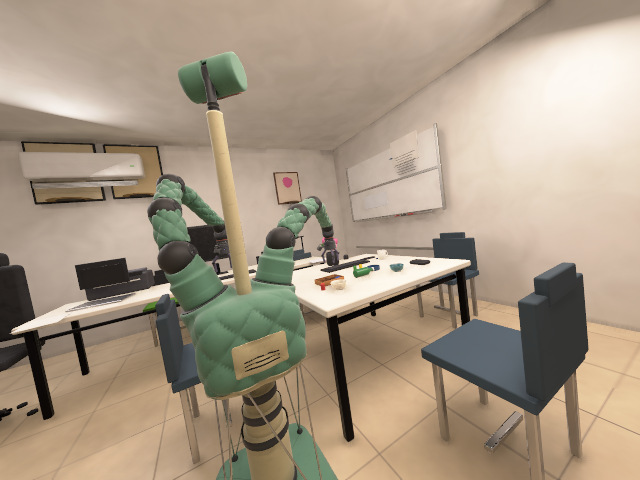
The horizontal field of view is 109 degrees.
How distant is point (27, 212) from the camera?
2.823 metres

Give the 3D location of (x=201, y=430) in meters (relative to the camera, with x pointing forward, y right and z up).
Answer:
(1.428, -0.737, -1.185)

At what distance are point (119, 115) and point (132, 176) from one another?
0.846 m

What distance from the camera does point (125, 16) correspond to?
1.515 m

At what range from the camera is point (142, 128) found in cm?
292.1

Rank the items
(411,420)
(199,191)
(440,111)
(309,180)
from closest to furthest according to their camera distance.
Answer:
1. (411,420)
2. (440,111)
3. (199,191)
4. (309,180)

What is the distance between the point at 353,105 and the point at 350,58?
0.928m

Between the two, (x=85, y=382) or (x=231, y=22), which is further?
(x=85, y=382)

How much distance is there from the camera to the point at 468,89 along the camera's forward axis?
2.487 m

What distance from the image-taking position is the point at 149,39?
1705 millimetres

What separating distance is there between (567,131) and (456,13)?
133.5 centimetres

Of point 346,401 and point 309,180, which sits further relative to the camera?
point 309,180

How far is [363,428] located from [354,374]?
0.462m

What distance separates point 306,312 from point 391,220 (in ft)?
6.589

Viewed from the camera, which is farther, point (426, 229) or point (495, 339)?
point (426, 229)

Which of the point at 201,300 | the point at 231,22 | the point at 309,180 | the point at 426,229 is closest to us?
the point at 201,300

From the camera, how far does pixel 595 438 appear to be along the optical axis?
3.467ft

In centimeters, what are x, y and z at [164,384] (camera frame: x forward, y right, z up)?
(196.9, -133.3, -123.9)

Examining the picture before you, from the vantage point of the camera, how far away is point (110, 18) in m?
1.513

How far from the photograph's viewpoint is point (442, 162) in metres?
2.862

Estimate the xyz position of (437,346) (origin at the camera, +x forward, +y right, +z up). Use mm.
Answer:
(1130, 578, -524)

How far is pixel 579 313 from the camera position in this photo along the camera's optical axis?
898 mm

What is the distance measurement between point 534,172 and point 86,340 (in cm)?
553.6
